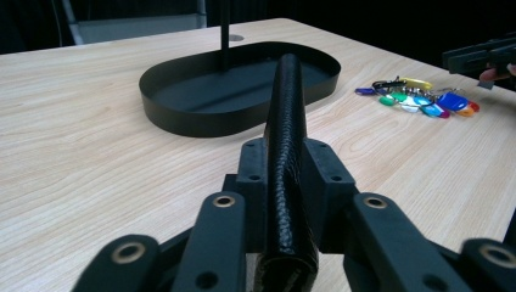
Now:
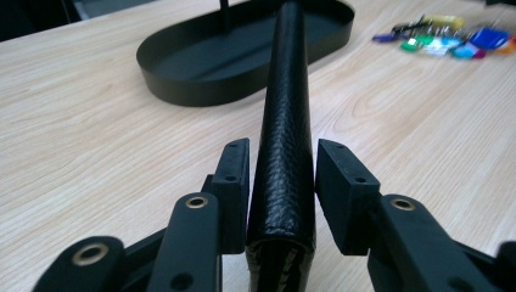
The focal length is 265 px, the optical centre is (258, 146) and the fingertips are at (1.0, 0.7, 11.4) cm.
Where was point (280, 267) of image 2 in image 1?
[281, 288]
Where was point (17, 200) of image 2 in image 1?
[0, 215]
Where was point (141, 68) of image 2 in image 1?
[142, 95]
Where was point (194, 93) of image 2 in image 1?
[190, 123]
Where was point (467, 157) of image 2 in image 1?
[438, 202]
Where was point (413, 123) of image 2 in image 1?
[390, 169]
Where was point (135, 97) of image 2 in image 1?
[132, 122]
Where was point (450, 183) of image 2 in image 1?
[424, 225]
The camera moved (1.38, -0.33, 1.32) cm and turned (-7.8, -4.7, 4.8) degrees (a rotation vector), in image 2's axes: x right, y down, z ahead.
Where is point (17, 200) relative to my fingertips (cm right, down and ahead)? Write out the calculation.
Same point in image 1: (0, 215)
Lens distortion: small
With the camera's turn undone = (0, 215) rotated by (7.8, 4.7, -4.8) degrees = (50, 192)
Parallax in x = 50 − 17 = 33 px
Pixels from centre = 50 − 258 = -208 px
Depth = (focal length × move right − pixels from centre × move ahead) / parallax = (265 × 1.38 − (-208) × 1.32) / 33 = (365.7 − (-274.56)) / 33 = 640.26 / 33 = 19.4 cm
Right of the camera ≈ -17.8 cm
Down from the camera ≈ 4.0 cm
Offset = (right, down, depth) − fingertips = (-17.8, 4.0, 19.4) − (1.0, 0.7, 11.4) = (-18.8, 3.3, 8.0) cm
If I closed now, would that point be between the fingertips? no
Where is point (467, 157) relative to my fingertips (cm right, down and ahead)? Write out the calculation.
Same point in image 1: (438, 202)
Lens distortion: small
With the camera's turn undone = (438, 202) rotated by (7.8, 4.7, -4.8) degrees = (471, 151)
Parallax in y = 151 − 157 = -6 px, too small to triangulate
Estimated depth ≈ 20.8 cm
Right of the camera ≈ 16.7 cm
Down from the camera ≈ 0.9 cm
Offset = (right, down, depth) − fingertips = (16.7, 0.9, 20.8) − (1.0, 0.7, 11.4) = (15.7, 0.2, 9.4) cm
If I closed now, would that point be between the fingertips? no
